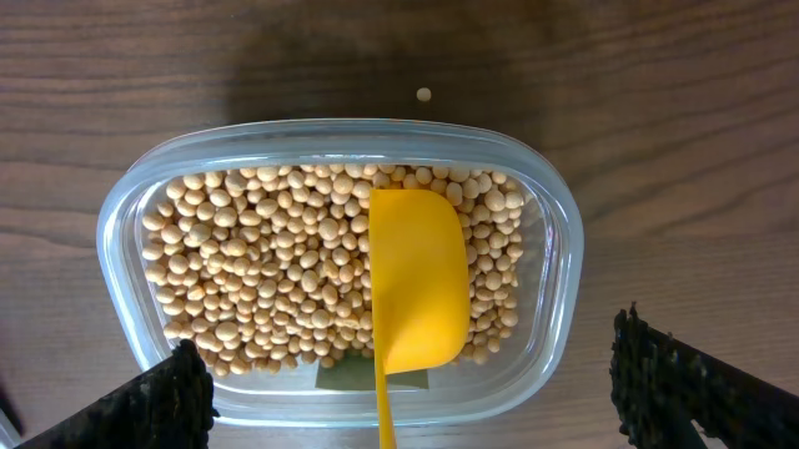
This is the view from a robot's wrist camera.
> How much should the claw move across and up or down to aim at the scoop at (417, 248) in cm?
0.7 right, then 0.9 up
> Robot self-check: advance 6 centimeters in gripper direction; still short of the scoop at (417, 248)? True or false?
False.
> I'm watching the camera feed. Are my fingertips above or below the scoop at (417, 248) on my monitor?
Below.
